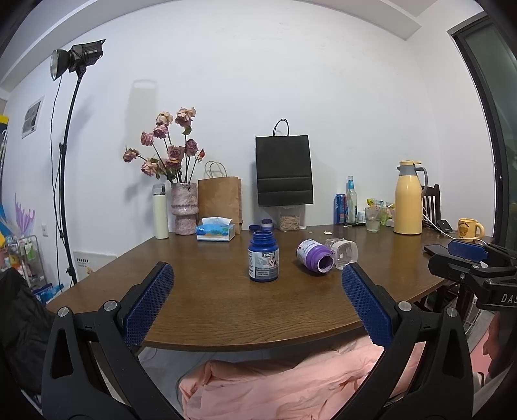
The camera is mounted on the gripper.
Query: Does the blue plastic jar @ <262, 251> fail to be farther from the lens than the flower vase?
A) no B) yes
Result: B)
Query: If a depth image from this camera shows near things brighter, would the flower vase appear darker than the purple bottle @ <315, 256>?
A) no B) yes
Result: B)
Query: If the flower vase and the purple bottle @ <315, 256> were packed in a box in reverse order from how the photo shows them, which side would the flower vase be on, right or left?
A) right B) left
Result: A)
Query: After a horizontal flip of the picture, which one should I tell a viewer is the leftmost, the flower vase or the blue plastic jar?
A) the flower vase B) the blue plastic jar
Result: B)
